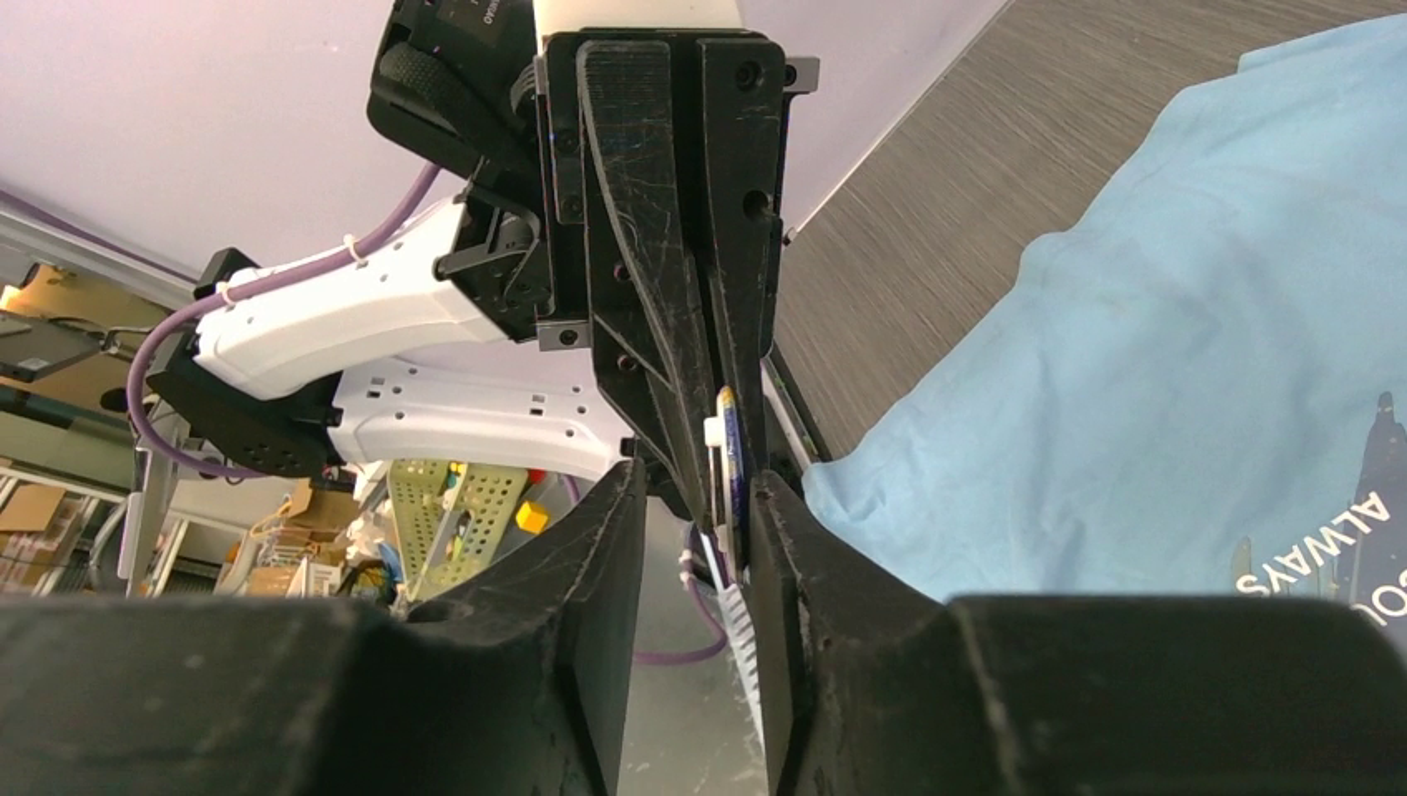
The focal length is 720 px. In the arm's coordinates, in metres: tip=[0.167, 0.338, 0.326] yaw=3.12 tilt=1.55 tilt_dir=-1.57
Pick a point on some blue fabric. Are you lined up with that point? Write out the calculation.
Blue fabric: pixel (1150, 427)
Where the gripper would land if lowered vertically: (1203, 732)
Error right in the picture: about 0.033 m (measured in the arm's xy plane; from this camera angle, the point appears left of the landing spot)
Error up in the picture: about 0.148 m
Picture right, in the arm's axes = (cos(yaw), sin(yaw)) = (cos(3.12), sin(3.12)) = (-1.000, 0.022)
Picture up, in the arm's axes = (-sin(yaw), cos(yaw)) = (-0.022, -1.000)
Move = error right * picture right + error up * picture up = 0.033 * (-1.000, 0.022) + 0.148 * (-0.022, -1.000) = (-0.036, -0.147) m
New position = tip + move = (0.167, 0.338) + (-0.036, -0.147) = (0.131, 0.191) m
Distance to move = sqrt((-0.036)^2 + (-0.147)^2) = 0.151 m
Lined up (within 0.02 m)? 0.151 >= 0.02, so no
